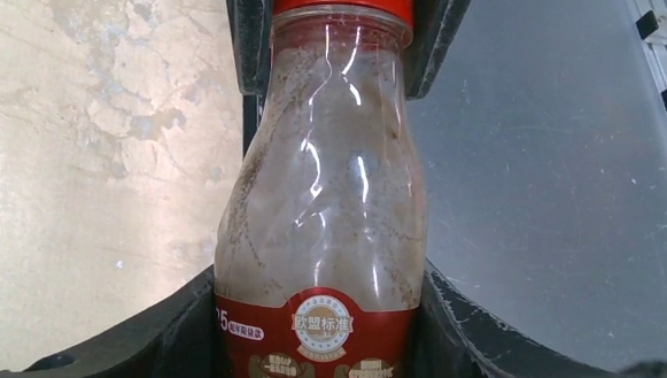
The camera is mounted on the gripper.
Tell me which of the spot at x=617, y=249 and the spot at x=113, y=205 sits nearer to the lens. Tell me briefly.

The spot at x=113, y=205, by the look of it.

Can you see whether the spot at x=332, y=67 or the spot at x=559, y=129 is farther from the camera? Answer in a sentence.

My answer is the spot at x=559, y=129.

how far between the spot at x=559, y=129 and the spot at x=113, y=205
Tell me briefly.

Estimated: 47.2 centimeters.

